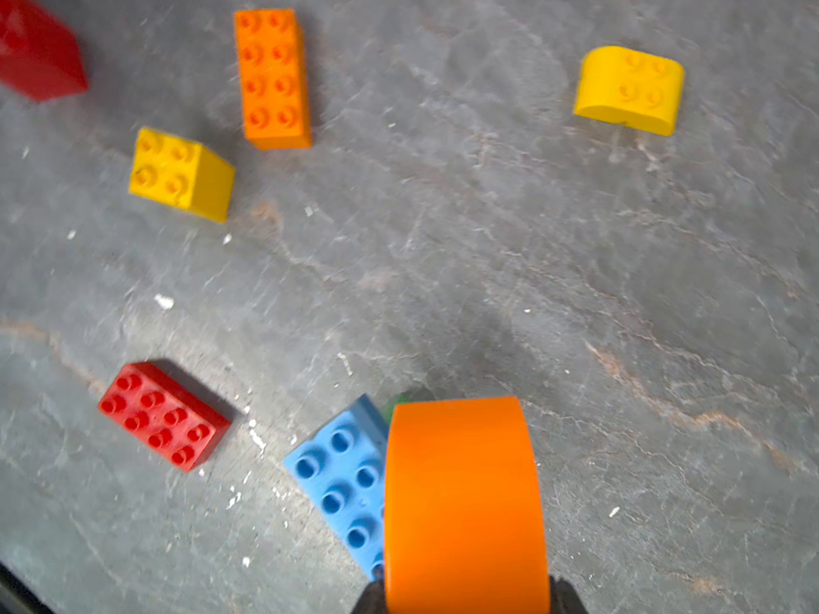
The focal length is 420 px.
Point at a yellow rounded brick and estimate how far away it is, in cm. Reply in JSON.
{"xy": [630, 85], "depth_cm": 24.7}
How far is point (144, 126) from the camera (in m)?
0.26
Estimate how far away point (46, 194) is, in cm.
25.5
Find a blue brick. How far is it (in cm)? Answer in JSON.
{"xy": [335, 467], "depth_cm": 16.6}
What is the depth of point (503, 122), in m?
0.27
